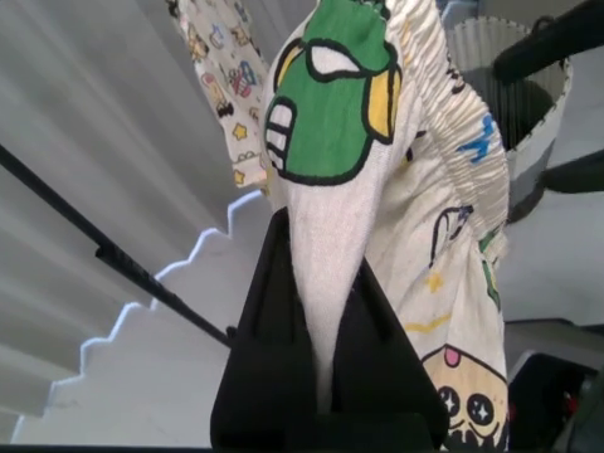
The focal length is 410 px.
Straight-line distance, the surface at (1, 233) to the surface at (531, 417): 137.5 centimetres.
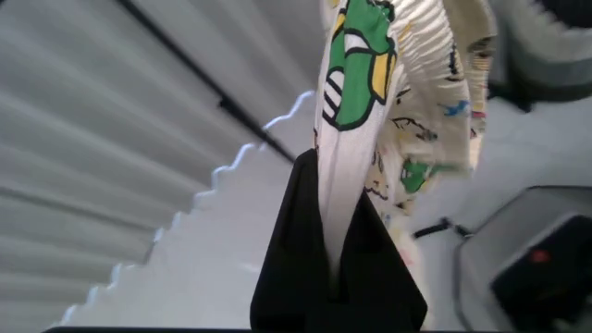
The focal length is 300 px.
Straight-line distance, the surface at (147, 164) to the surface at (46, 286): 94.3 centimetres.
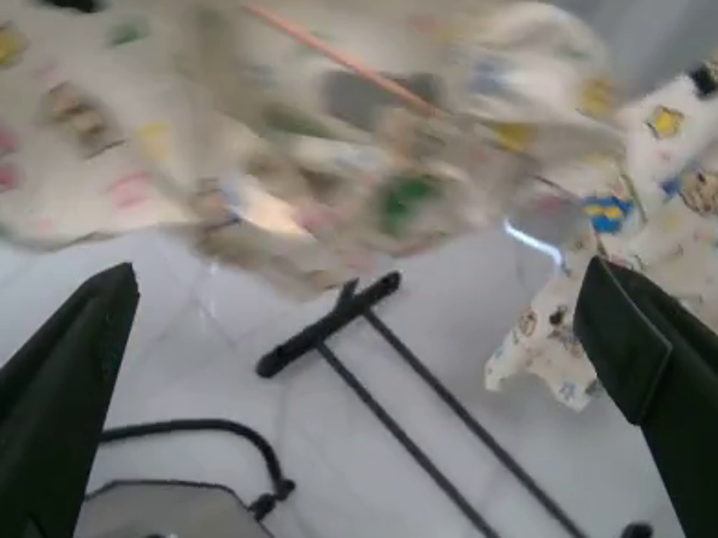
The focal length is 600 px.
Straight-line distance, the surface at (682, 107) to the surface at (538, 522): 91.3 centimetres.
